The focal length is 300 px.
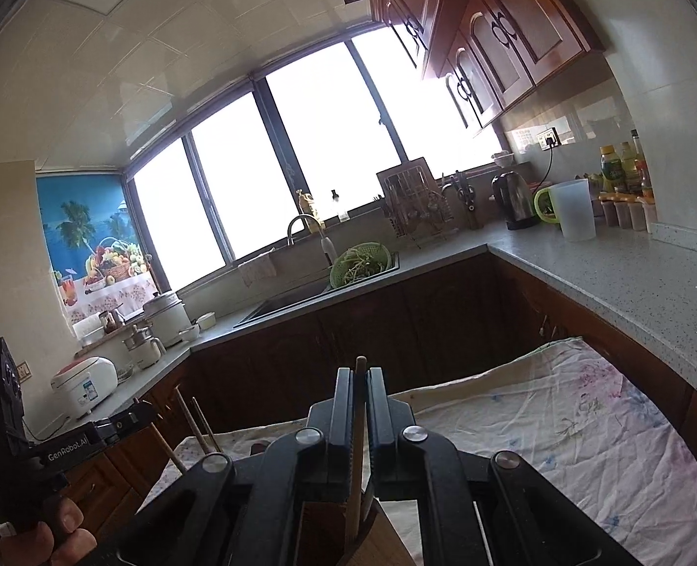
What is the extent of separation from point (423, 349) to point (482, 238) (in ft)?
1.680

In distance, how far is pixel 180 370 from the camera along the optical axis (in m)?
1.245

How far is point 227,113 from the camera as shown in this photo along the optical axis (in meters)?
1.798

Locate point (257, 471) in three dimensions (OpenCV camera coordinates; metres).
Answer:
(-0.024, 0.049, 0.066)

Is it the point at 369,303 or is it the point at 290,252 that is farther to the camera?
the point at 290,252

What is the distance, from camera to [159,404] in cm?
104.2

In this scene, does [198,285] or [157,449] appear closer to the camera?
[157,449]

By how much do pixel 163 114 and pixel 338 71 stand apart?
4.164 ft

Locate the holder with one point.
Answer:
[384,565]

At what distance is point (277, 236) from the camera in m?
1.958

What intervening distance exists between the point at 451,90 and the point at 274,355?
165.9cm

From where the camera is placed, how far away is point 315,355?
1253 millimetres

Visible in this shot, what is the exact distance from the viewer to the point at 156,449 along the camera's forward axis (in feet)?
3.006

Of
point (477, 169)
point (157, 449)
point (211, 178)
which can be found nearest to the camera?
point (157, 449)

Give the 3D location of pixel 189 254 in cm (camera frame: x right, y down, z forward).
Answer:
(-121.2, -22.8, 207.4)

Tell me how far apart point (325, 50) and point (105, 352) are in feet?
7.652

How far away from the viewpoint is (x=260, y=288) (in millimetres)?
1821

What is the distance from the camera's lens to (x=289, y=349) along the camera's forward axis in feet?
4.149
